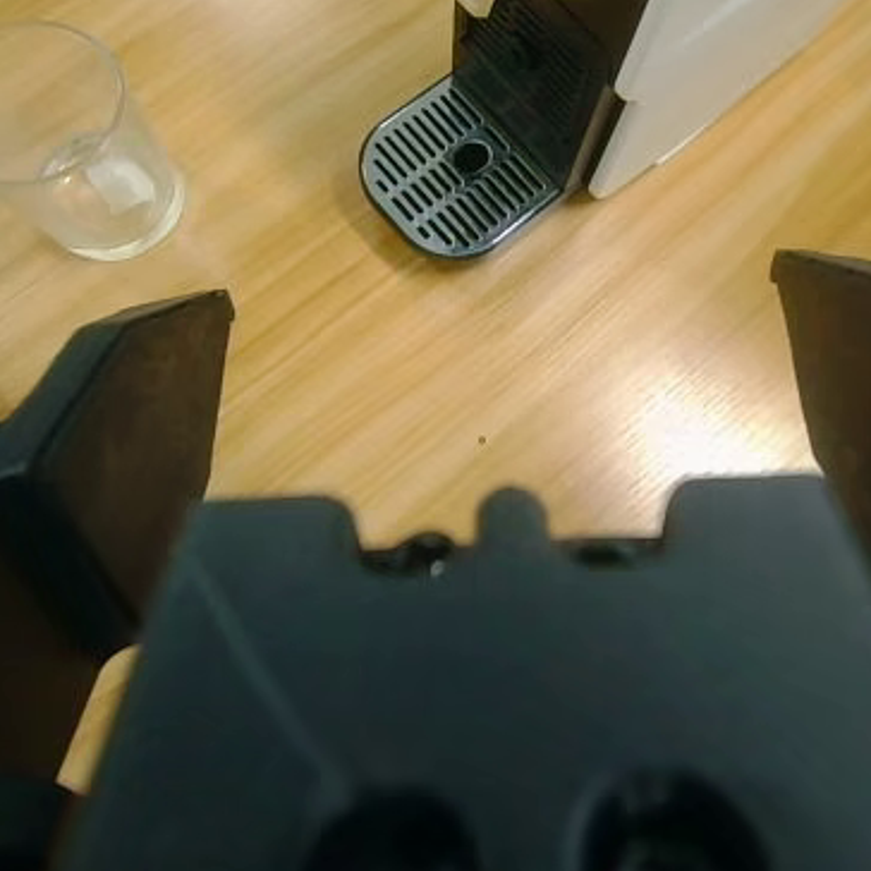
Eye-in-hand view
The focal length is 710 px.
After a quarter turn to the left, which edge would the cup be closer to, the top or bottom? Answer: Bottom
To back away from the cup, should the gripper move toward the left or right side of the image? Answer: Right
